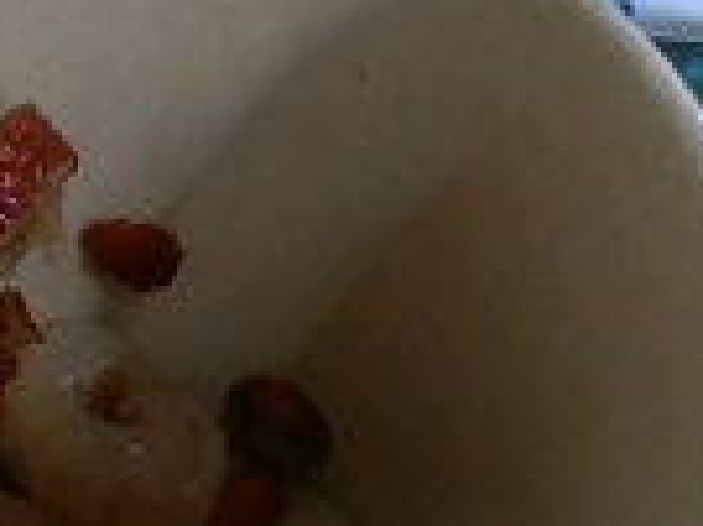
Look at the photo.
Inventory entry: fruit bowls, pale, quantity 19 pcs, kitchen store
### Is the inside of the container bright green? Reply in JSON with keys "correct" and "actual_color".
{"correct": false, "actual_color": "off-white or beige"}

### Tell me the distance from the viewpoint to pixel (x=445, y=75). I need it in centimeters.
10.4 cm

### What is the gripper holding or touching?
No gripper is visible, so nothing can be seen being held or touched.

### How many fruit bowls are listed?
19 pcs

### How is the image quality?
Dim and blurry.

